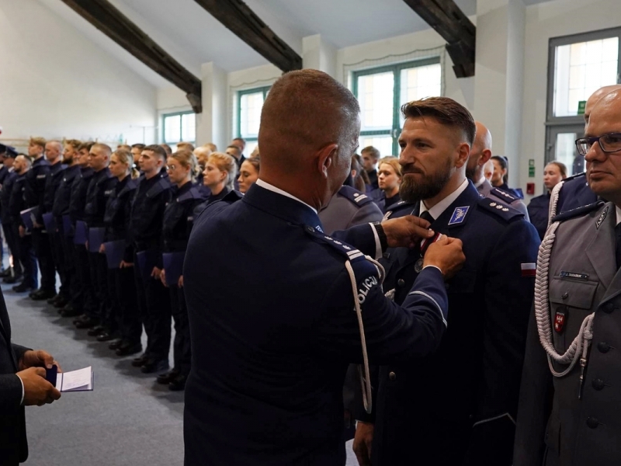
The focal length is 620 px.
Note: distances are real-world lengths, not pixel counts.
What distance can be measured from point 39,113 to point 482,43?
9992 millimetres

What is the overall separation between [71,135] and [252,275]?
537 inches

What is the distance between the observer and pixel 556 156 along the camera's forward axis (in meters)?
7.01

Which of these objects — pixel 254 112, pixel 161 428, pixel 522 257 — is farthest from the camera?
pixel 254 112

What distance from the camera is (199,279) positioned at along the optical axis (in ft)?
4.46

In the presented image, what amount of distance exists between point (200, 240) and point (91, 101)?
1371 cm

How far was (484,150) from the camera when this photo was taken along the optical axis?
9.25 feet

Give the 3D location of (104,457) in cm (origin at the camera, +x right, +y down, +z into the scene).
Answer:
(-109, 118, 326)

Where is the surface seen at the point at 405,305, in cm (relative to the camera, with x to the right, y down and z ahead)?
(21, 16, 141)

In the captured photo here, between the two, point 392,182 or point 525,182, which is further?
point 525,182

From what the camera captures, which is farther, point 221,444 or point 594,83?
point 594,83

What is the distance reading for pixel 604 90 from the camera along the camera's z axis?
2.44 m

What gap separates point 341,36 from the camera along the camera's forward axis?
29.8 feet

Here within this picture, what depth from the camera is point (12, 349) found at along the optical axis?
5.92ft

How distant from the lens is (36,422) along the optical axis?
146 inches

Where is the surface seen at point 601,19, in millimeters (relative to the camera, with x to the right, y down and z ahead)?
(2957, -2176, 6358)

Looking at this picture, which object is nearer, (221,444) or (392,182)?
(221,444)

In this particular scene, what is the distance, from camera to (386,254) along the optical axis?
6.60 feet

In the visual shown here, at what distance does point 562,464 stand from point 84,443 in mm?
2753

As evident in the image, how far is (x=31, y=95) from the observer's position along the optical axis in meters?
13.2

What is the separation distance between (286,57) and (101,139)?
6206 mm

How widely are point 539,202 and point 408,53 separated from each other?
10.7 feet

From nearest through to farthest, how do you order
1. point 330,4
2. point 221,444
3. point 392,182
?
point 221,444
point 392,182
point 330,4
